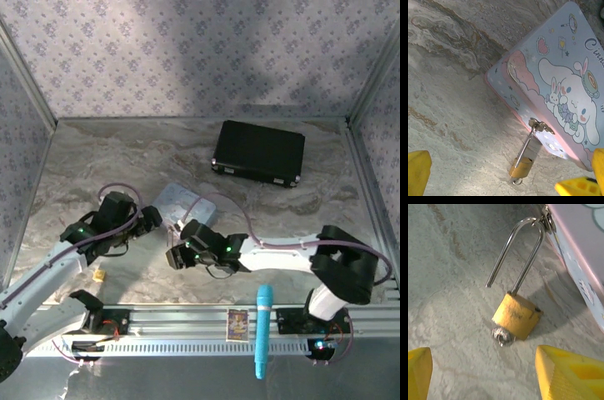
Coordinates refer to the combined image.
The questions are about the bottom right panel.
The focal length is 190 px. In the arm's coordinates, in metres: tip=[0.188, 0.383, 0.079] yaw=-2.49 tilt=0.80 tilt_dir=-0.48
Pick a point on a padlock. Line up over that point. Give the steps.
Padlock: at (516, 315)
Where the gripper would land: (515, 347)
Error right in the image ~ 0.007 m
Error up in the image ~ 0.022 m
Image right, in the arm's axes = (cos(yaw), sin(yaw)) = (cos(-2.49), sin(-2.49)) = (-0.795, -0.606)
Image up, in the arm's axes = (-sin(yaw), cos(yaw)) = (0.606, -0.795)
Move = error right * image right + error up * image up = 0.007 * (-0.795, -0.606) + 0.022 * (0.606, -0.795) = (0.008, -0.022) m
Target = tip + move = (0.188, 0.383) + (0.008, -0.022) = (0.196, 0.361) m
Length of the move = sqrt(0.008**2 + (-0.022)**2) = 0.023 m
Lined up already (within 0.02 m)? 0.023 >= 0.02, so no
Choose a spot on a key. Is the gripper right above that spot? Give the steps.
Key: at (502, 336)
Where the gripper would land: (515, 347)
Error right in the image ~ -0.010 m
Error up in the image ~ 0.009 m
Image right, in the arm's axes = (cos(yaw), sin(yaw)) = (cos(-2.49), sin(-2.49)) = (-0.795, -0.606)
Image up, in the arm's axes = (-sin(yaw), cos(yaw)) = (0.606, -0.795)
Move = error right * image right + error up * image up = -0.010 * (-0.795, -0.606) + 0.009 * (0.606, -0.795) = (0.013, -0.001) m
Target = tip + move = (0.188, 0.383) + (0.013, -0.001) = (0.201, 0.382) m
Length of the move = sqrt(0.013**2 + (-0.001)**2) = 0.013 m
Lined up (within 0.02 m)? 0.013 < 0.02, so yes
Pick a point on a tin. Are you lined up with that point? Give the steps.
Tin: at (597, 241)
Where the gripper would land: (515, 347)
Error right in the image ~ 0.054 m
Error up in the image ~ 0.043 m
Image right, in the arm's axes = (cos(yaw), sin(yaw)) = (cos(-2.49), sin(-2.49)) = (-0.795, -0.606)
Image up, in the arm's axes = (-sin(yaw), cos(yaw)) = (0.606, -0.795)
Move = error right * image right + error up * image up = 0.054 * (-0.795, -0.606) + 0.043 * (0.606, -0.795) = (-0.017, -0.067) m
Target = tip + move = (0.188, 0.383) + (-0.017, -0.067) = (0.171, 0.316) m
Length of the move = sqrt((-0.017)**2 + (-0.067)**2) = 0.069 m
Lined up (within 0.02 m)? 0.069 >= 0.02, so no
